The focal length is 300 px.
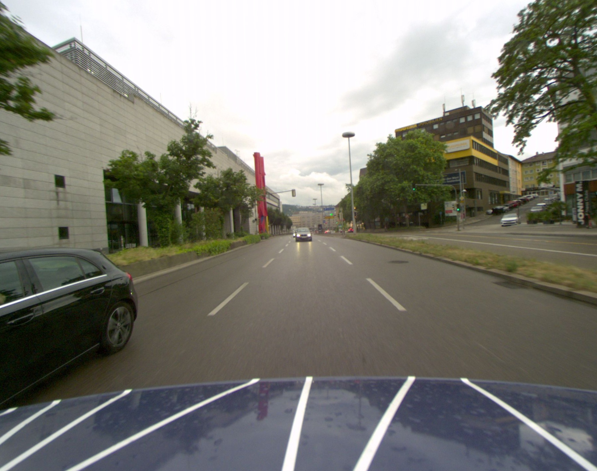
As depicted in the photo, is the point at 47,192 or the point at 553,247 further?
the point at 47,192

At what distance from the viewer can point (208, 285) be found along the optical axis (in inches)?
347

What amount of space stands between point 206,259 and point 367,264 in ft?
26.7

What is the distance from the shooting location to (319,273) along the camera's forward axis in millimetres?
10078

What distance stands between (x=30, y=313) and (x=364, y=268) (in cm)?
921

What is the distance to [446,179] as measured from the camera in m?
64.6

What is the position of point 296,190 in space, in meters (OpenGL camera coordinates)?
(-0.08, 5.95, -39.50)

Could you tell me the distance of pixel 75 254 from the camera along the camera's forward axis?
62.8ft

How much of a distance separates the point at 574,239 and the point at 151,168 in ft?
82.2

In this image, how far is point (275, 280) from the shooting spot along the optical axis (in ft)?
30.2

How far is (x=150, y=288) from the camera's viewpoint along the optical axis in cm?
888

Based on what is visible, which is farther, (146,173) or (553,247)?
(146,173)

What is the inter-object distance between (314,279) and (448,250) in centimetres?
725

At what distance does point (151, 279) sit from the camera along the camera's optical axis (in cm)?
989

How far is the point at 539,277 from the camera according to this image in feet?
22.6

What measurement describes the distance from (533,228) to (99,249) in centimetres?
3641

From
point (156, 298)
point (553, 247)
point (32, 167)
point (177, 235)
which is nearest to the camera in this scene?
point (156, 298)

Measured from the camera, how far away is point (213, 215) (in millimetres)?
24805

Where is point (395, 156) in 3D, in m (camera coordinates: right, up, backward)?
(17.53, 14.25, -53.03)

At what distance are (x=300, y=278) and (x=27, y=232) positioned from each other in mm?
15513

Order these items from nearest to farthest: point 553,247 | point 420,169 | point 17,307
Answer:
point 17,307
point 553,247
point 420,169

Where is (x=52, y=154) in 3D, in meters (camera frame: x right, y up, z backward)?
(-14.01, 4.68, -17.83)

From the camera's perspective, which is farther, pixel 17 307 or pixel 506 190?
pixel 506 190
